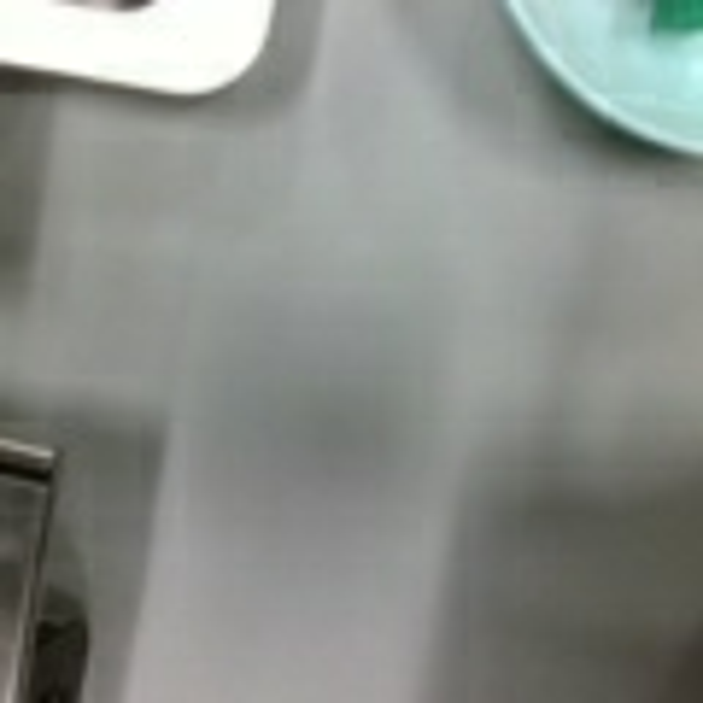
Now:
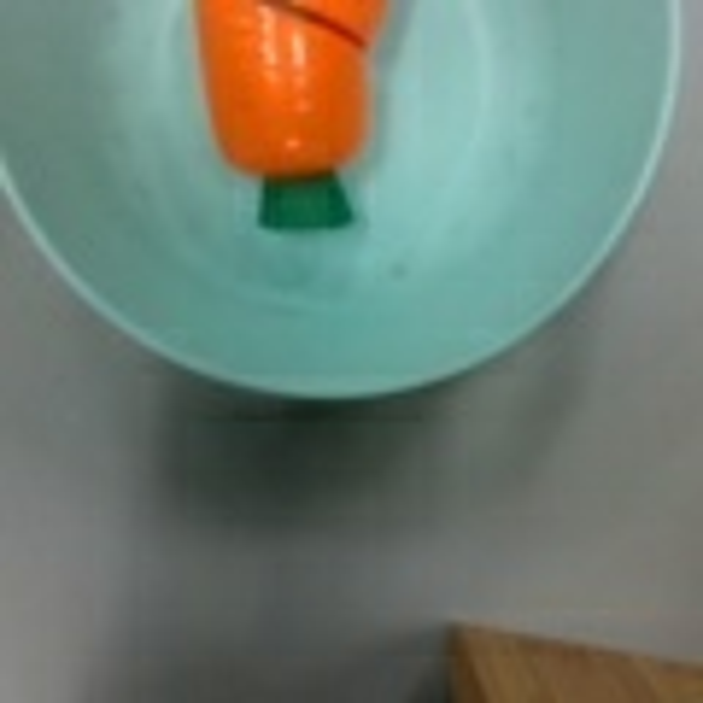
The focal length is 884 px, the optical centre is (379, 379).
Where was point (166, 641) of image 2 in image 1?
[531, 453]
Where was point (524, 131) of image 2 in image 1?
out of view
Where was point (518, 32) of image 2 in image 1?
out of view
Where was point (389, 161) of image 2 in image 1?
out of view
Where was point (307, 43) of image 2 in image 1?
out of view
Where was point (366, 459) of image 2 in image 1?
out of view
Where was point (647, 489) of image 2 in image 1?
out of view
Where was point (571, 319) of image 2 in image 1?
out of view
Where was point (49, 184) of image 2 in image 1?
out of view
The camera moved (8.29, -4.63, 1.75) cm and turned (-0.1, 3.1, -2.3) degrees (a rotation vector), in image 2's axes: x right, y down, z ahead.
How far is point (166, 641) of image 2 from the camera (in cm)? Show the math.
Match in image 1: (531, 453)
Lens distortion: small
Corrected for the turn = (531, 453) rotated by (0.1, -3.1, 2.3) degrees = (479, 456)
Parallax in x = 479 - 166 = 313 px
Pixels from centre = 479 - 379 = 100 px
Depth = (focal length * move right - pixels from centre * move ahead) / parallax = (884 * 8.29 - 100 * 1.75) / 313 = (7328.36 - 175) / 313 = 7153.36 / 313 = 22.9 cm
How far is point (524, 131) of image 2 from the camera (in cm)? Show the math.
Match in image 1: out of view, so can't triangulate
Depth: about 20.7 cm
